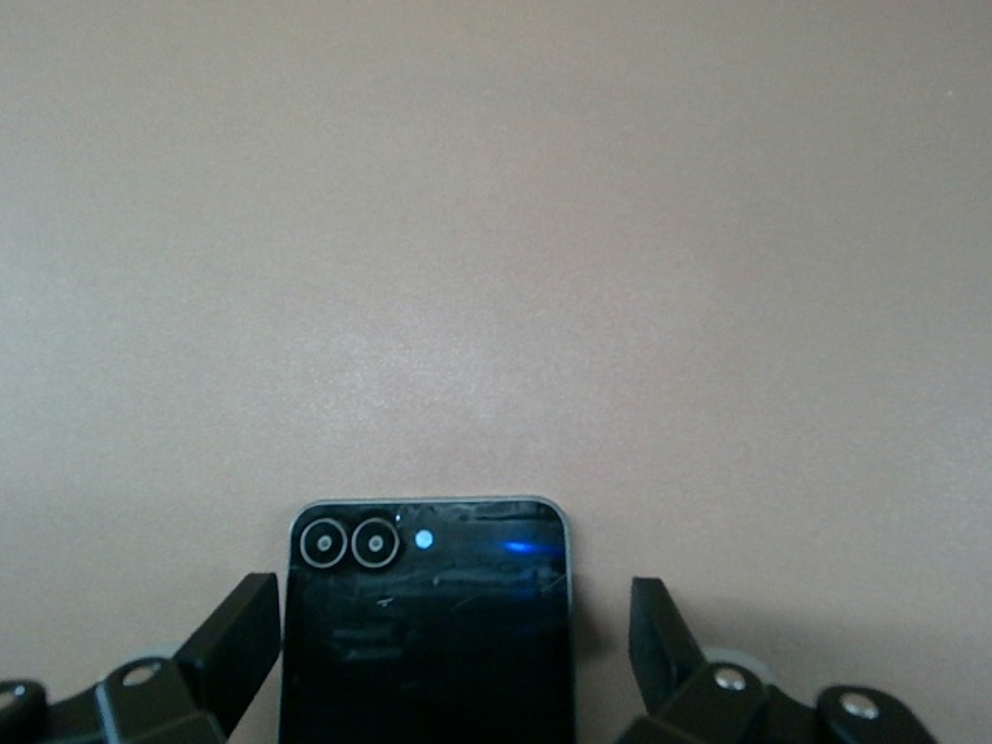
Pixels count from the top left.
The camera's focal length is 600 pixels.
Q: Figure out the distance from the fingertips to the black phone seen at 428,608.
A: Close to 0.015 meters.
